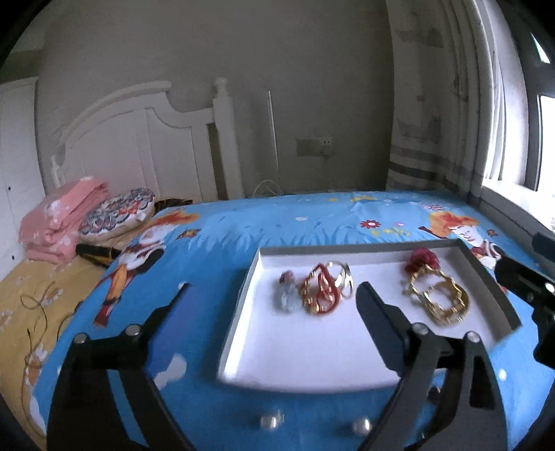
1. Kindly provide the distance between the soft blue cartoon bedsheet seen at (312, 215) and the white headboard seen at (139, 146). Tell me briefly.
Roughly 0.977 m.
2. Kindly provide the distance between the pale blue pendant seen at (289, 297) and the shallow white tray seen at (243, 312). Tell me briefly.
Roughly 0.051 m.
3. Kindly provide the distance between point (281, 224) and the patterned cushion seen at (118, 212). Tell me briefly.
Roughly 0.627 m.
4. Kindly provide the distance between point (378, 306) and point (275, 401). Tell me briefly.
Roughly 0.119 m.
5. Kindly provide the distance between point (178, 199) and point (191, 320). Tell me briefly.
Roughly 0.816 m.
